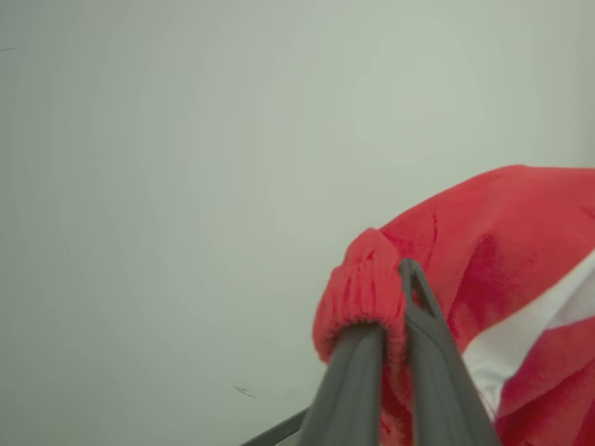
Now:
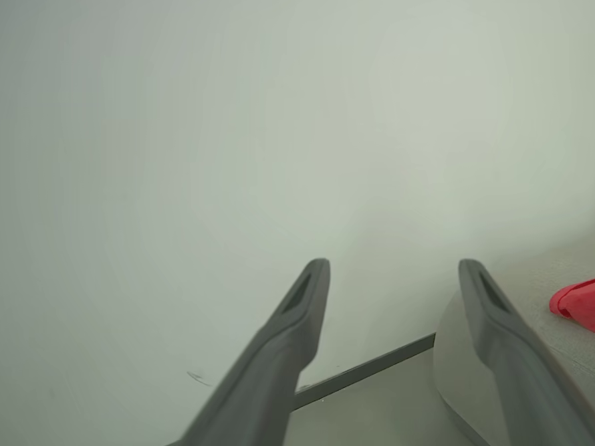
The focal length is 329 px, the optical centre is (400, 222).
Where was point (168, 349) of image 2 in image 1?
[218, 366]
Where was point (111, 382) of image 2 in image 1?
[173, 400]
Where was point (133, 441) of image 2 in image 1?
out of view
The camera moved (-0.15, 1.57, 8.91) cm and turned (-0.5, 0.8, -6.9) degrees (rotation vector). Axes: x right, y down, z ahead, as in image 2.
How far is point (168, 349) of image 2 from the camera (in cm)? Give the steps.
Same point in image 1: (218, 366)
Lens distortion: too large to triangulate
Estimated depth ~ 58.2 cm
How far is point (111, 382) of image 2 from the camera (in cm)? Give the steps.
Same point in image 1: (173, 400)
Lens distortion: too large to triangulate
Estimated depth ~ 54.3 cm
